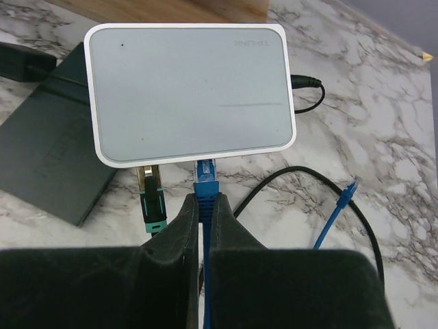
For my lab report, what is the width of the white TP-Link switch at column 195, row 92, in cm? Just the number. 7.1
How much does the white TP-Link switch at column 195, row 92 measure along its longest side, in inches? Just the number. 4.1
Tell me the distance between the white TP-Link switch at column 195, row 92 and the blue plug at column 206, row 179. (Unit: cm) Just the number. 4.5
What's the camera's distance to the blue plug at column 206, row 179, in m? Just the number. 0.143
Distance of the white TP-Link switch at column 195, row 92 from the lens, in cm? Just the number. 13.7
